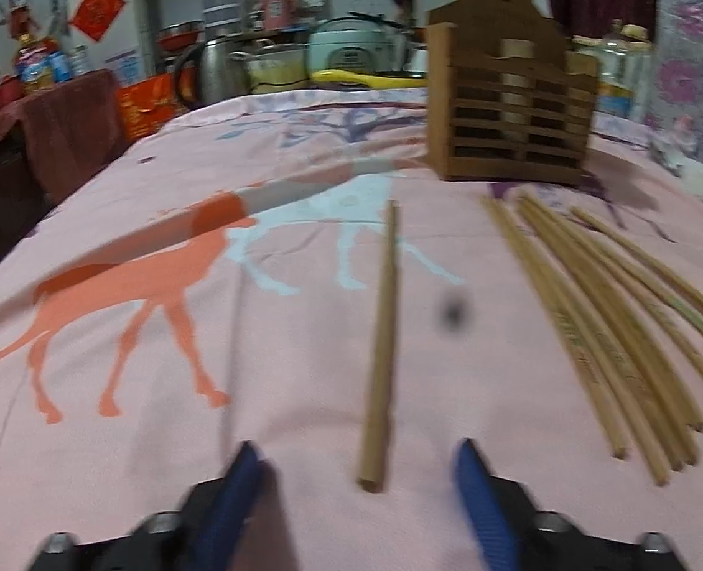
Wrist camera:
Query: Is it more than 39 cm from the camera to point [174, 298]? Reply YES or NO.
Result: NO
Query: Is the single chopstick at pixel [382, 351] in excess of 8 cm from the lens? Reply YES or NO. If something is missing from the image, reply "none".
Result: YES
